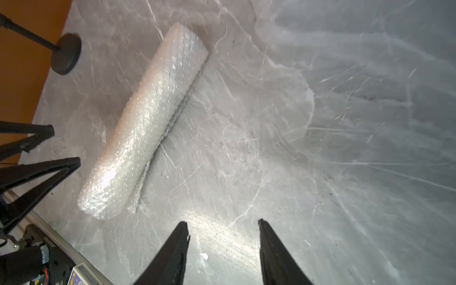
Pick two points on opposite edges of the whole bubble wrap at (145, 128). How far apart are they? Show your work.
True size ≈ 31.5 cm
Edge pixels: (98, 219), (196, 34)
Apparent size = √((196 − 98)² + (219 − 34)²) = 209 px
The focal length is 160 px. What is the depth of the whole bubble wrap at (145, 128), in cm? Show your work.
Depth = focal length × true size / apparent size = 160 × 31.5 / 209 = 24.1 cm
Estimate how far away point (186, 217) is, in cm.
25.5
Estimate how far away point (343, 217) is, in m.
0.184
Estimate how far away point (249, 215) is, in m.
0.221
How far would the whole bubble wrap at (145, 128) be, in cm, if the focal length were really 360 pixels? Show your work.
Depth = focal length × true size / apparent size = 360 × 31.5 / 209 = 54.3 cm
